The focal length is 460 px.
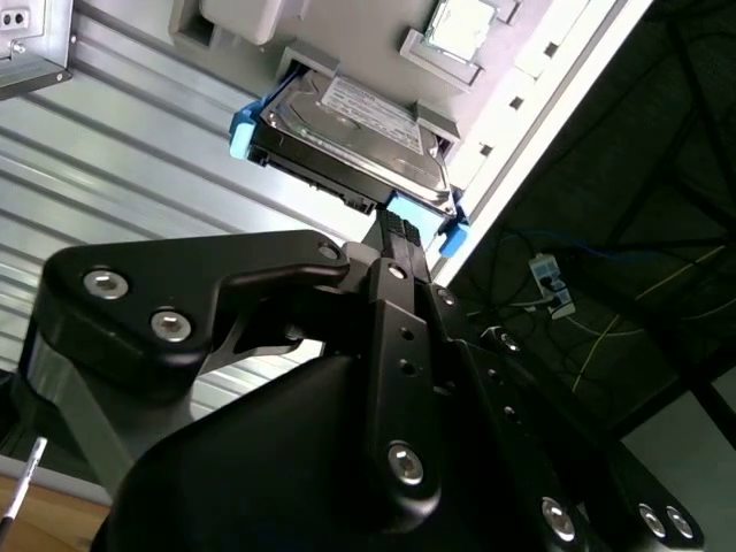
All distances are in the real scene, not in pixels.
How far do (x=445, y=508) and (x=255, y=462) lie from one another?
0.030 m

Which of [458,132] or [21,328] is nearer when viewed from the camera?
[458,132]

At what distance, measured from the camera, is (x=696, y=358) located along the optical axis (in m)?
1.543

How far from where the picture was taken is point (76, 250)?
2.95 inches

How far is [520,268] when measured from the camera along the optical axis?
1.378 m

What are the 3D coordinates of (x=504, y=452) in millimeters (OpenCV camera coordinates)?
(23, 30, 75)

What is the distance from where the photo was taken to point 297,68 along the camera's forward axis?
288 millimetres

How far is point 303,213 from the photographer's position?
1.282 ft

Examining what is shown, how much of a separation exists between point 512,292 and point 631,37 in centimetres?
73.6

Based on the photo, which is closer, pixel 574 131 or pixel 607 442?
pixel 607 442

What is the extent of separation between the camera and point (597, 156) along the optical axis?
1180 millimetres

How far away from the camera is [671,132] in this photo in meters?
1.134

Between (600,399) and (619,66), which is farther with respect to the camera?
(600,399)

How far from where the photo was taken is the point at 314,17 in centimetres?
30.2

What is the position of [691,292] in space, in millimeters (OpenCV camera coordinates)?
(1005, 58, 1389)

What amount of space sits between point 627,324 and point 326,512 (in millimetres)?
1651

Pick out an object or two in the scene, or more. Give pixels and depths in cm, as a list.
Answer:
- disk [357,128]: 23.2 cm

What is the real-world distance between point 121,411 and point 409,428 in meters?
0.044
